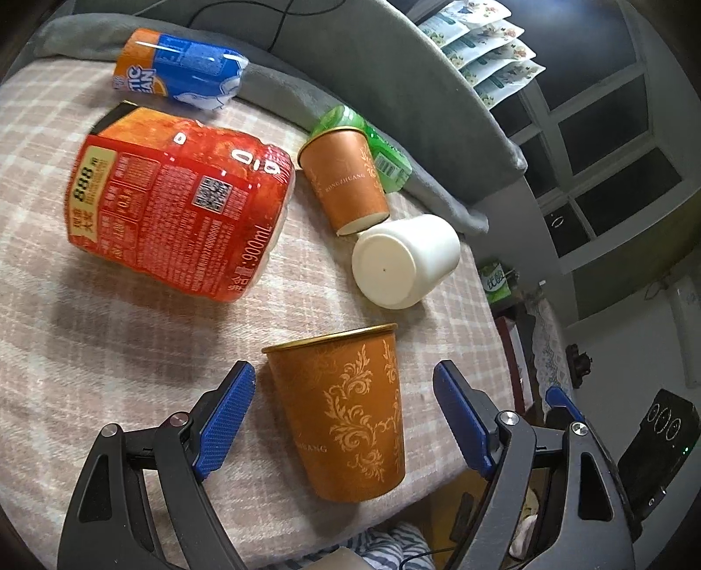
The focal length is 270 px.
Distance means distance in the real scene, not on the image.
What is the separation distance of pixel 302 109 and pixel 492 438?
13.14 inches

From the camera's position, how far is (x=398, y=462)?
0.112 metres

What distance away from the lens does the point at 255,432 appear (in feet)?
0.415

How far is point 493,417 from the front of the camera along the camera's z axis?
2.89 inches

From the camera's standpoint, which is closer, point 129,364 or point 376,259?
point 129,364

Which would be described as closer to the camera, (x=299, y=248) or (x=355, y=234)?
(x=299, y=248)

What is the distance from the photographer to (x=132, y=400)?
0.090m

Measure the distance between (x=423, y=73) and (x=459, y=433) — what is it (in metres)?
0.391

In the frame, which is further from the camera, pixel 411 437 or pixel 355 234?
pixel 355 234

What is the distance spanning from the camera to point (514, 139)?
3.594 feet

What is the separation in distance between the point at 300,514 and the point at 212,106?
1.055ft

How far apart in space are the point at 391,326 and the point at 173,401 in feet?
0.372

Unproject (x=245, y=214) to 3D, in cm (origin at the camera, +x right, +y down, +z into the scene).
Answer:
(-3.7, -2.8, 9.1)

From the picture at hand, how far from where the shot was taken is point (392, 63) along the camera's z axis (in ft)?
0.814

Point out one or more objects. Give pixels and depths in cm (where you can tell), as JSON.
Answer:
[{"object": "white cup", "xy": [403, 263], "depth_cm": 19.2}, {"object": "blue-orange bottle", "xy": [175, 69]}]

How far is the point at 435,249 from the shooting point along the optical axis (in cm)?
20.7

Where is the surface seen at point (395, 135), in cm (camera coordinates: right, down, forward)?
(7.7, -23.8, 35.8)

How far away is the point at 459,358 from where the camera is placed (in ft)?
0.982
